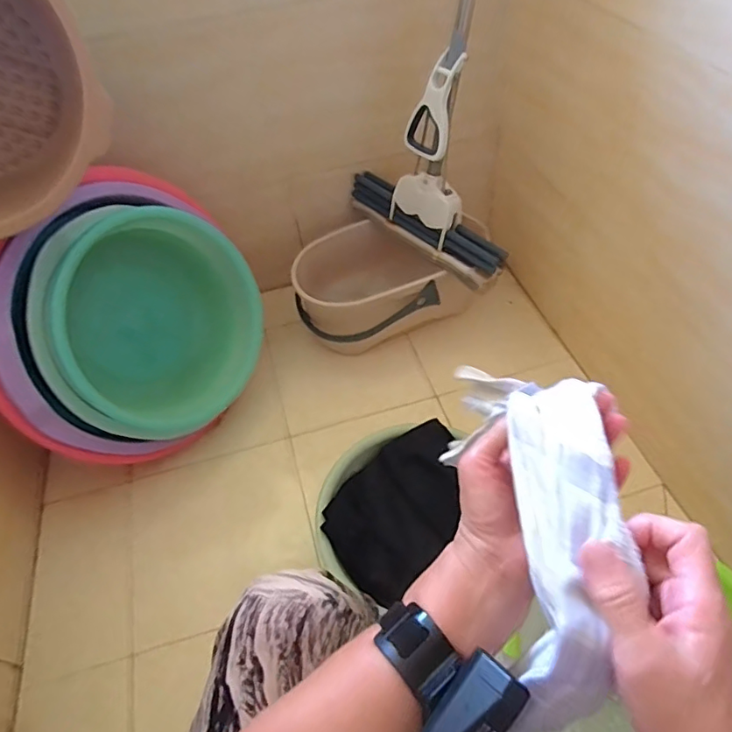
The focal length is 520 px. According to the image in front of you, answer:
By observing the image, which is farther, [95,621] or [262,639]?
[95,621]

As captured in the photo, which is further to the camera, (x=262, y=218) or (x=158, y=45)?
(x=262, y=218)

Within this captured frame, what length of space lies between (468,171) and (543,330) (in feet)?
1.408

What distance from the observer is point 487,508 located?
0.352 metres

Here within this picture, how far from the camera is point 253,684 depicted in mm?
378

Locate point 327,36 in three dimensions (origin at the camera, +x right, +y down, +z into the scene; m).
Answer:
(-0.071, -0.599, 0.953)

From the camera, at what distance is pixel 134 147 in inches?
35.20

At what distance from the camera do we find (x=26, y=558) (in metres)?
0.790

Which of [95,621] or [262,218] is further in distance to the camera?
[262,218]

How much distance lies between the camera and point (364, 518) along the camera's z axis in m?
0.791

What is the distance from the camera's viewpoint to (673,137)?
0.687 meters

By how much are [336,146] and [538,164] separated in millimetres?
408

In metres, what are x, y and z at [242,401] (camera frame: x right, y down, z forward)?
(-0.240, 0.069, 1.021)

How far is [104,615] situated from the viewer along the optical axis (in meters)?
0.798

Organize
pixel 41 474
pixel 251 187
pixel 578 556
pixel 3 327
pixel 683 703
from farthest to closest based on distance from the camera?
pixel 251 187, pixel 41 474, pixel 3 327, pixel 578 556, pixel 683 703

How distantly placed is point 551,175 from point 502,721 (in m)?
0.956

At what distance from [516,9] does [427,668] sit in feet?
3.517

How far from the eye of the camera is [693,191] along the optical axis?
680 mm

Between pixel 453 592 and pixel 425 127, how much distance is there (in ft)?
2.670

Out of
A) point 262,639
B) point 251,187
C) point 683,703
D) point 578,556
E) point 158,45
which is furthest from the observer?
point 251,187

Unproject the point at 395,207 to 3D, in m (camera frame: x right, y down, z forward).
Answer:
(0.058, -0.312, 1.028)

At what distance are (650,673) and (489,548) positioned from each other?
11.3 cm

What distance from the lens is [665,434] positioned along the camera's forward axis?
2.721 ft
